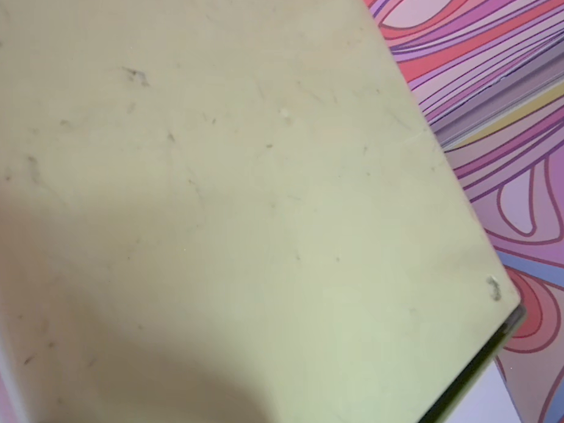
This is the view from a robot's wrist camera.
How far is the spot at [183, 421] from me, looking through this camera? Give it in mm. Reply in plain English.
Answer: Close to 80 millimeters.
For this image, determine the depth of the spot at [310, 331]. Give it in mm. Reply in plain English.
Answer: It's about 113 millimeters away.
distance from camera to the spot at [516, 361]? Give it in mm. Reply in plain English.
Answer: It's roughly 651 millimeters from the lens.
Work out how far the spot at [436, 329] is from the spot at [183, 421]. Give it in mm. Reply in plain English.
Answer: My estimate is 101 millimeters.
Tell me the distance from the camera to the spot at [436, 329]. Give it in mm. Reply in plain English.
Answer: Around 154 millimeters.
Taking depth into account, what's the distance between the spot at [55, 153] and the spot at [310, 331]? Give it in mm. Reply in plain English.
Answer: That's roughly 77 millimeters.
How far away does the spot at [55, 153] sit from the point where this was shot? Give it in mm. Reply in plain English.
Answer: Its depth is about 83 millimeters.
